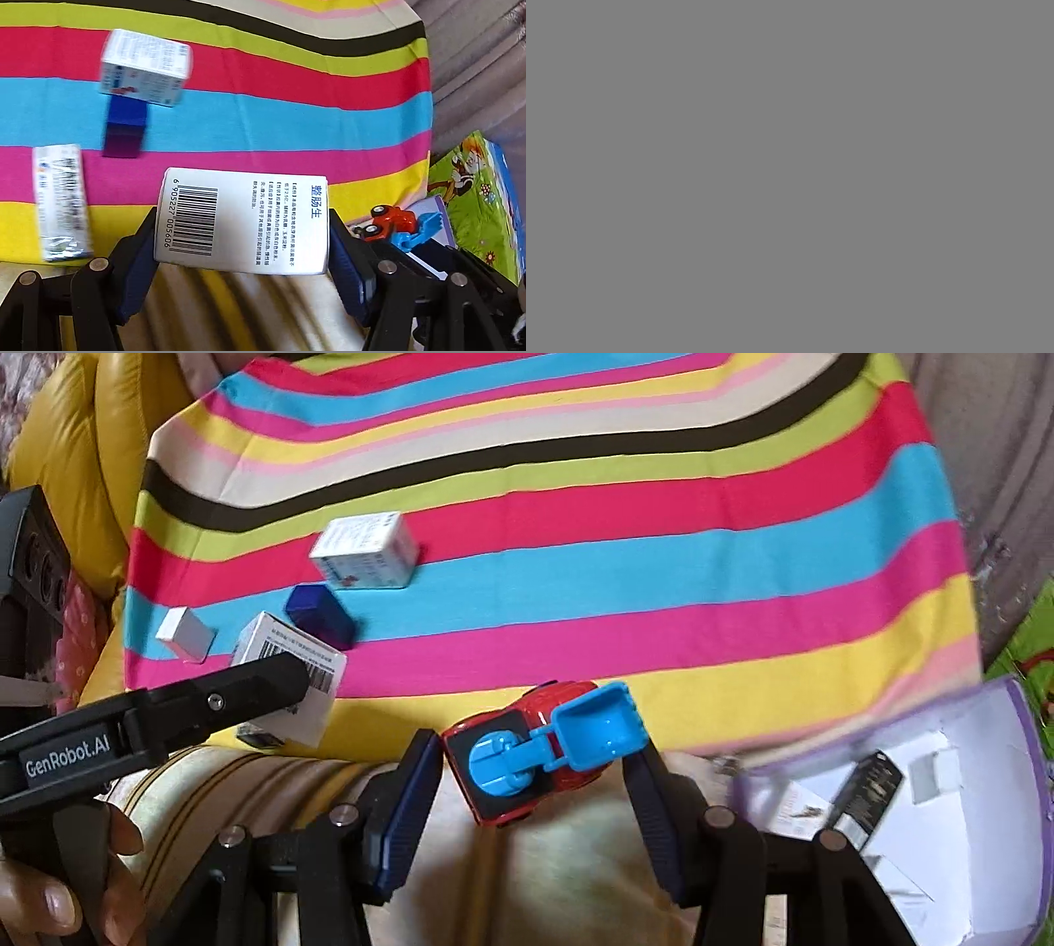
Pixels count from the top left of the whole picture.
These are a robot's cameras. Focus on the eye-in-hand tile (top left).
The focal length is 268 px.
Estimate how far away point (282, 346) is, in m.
0.113
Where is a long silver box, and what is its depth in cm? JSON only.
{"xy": [63, 201], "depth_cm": 13.0}
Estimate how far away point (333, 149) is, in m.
0.309
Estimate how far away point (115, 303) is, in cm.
6.1
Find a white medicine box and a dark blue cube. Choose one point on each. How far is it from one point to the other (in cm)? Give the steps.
White medicine box: pixel (243, 223), depth ≈ 9.7 cm
Dark blue cube: pixel (125, 125), depth ≈ 15.0 cm
Difference across the image ≈ 8.0 cm
Depth difference = 15.0 − 9.7 = 5.3 cm
Distance = √(difference across the image² + depth difference²) = √(8.0² + 5.3²) = 9.6 cm
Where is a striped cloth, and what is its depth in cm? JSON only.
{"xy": [290, 117], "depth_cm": 29.7}
